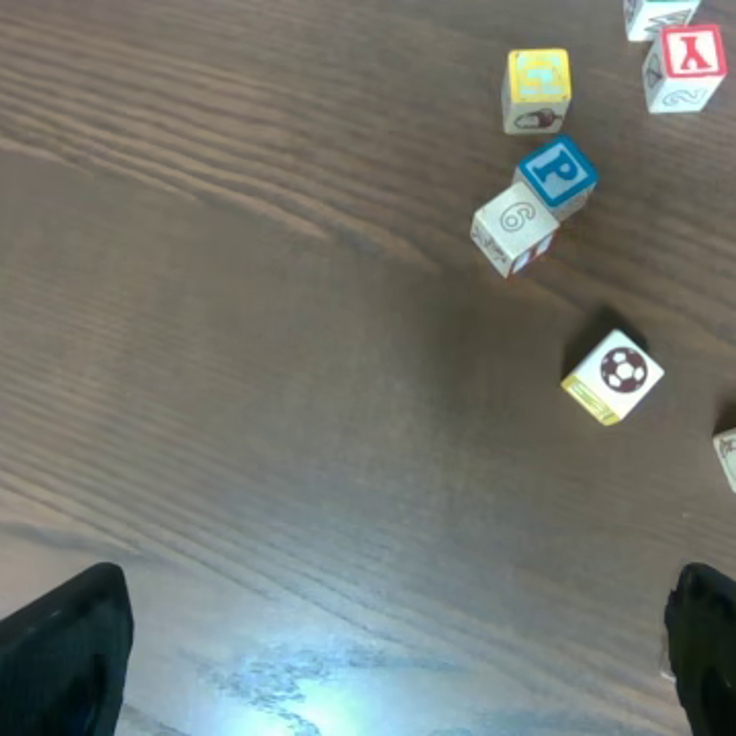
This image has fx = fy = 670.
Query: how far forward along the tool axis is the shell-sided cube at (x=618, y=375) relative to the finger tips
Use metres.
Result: 0.200 metres
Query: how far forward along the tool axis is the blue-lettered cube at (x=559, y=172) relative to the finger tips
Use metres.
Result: 0.263 metres
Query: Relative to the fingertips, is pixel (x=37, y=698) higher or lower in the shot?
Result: lower
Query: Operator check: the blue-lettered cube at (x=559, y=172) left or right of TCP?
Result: right
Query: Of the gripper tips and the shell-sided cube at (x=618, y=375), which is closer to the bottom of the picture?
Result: the gripper tips
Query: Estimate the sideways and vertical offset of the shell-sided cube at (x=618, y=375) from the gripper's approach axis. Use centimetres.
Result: right: 10.3 centimetres / down: 6.4 centimetres
